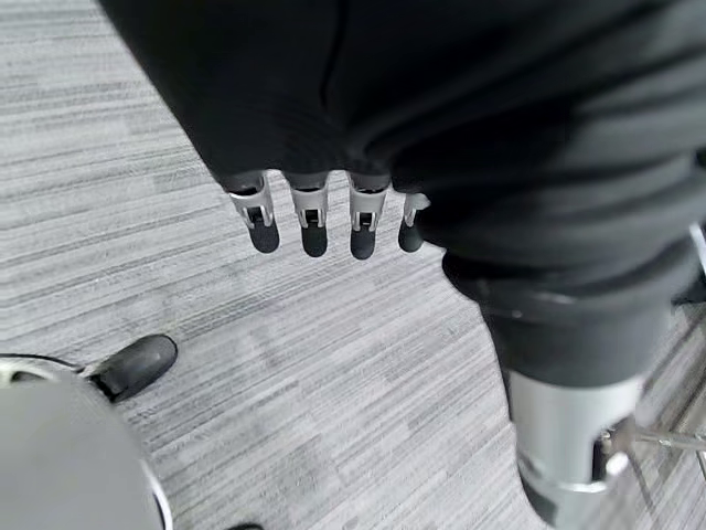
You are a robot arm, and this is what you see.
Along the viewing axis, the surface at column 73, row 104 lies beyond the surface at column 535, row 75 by 530 mm.
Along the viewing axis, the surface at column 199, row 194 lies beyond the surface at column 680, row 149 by 582 mm.
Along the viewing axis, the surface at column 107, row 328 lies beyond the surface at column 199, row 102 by 485 mm.
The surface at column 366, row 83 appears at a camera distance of 60 mm.
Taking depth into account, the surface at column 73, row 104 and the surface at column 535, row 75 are 783 mm apart.
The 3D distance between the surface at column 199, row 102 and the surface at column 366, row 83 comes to 38 mm.
